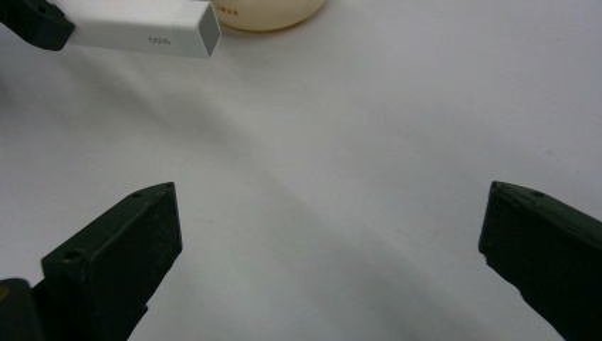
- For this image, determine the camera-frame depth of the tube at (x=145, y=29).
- About 13.7 centimetres
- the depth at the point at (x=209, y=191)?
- About 16.1 centimetres
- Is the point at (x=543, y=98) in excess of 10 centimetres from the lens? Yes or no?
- Yes
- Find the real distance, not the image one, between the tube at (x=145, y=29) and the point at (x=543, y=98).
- About 21.9 centimetres
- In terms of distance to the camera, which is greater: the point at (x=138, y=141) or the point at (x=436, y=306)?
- The point at (x=138, y=141)
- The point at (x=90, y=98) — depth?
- About 20.3 centimetres
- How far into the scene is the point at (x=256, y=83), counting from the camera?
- About 20.2 centimetres
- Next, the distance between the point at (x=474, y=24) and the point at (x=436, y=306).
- About 20.0 centimetres
